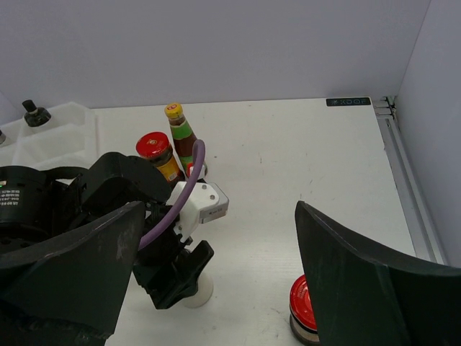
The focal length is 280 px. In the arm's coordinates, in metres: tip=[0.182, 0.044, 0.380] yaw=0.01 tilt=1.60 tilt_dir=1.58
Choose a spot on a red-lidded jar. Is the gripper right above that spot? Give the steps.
Red-lidded jar: at (154, 148)
Spot straight below the gripper: (267, 345)
Gap right in the picture ≈ -0.184 m
Gap up in the picture ≈ 0.311 m
Picture right, in the arm's axes = (cos(yaw), sin(yaw)) = (cos(0.01), sin(0.01)) = (1.000, 0.010)
Picture up, in the arm's axes = (-sin(yaw), cos(yaw)) = (-0.010, 1.000)
Move = gap right × picture right + gap up × picture up = -0.184 × (1.000, 0.010) + 0.311 × (-0.010, 1.000) = (-0.187, 0.309) m
New position = tip + move = (0.182, 0.044) + (-0.187, 0.309) = (-0.005, 0.353) m
Distance to move = √((-0.187)² + 0.309²) = 0.361 m
Lined up (within 0.02 m)? 0.361 ≥ 0.02, so no
